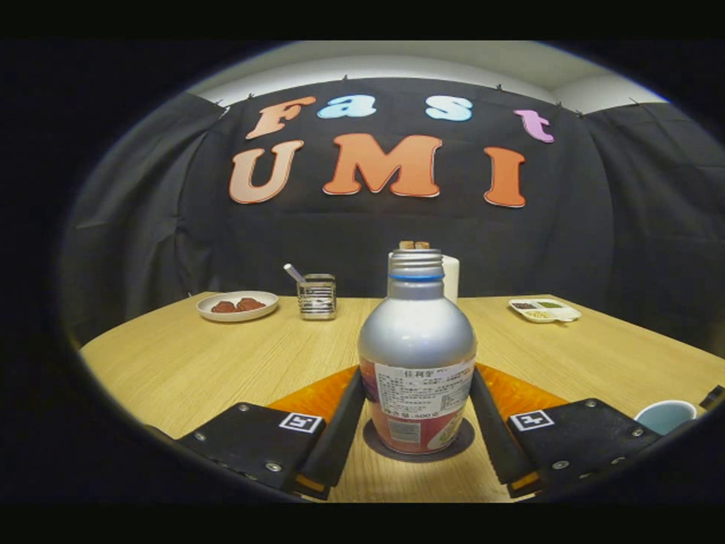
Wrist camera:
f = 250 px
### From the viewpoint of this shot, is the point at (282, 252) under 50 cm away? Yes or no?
no

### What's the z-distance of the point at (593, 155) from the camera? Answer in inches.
23.2 in

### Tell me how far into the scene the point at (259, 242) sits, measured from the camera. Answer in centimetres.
88.7 cm

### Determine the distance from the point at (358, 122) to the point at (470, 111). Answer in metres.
0.455 m

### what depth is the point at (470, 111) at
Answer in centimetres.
73.1 cm

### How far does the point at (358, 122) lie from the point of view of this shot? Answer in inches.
30.5 in

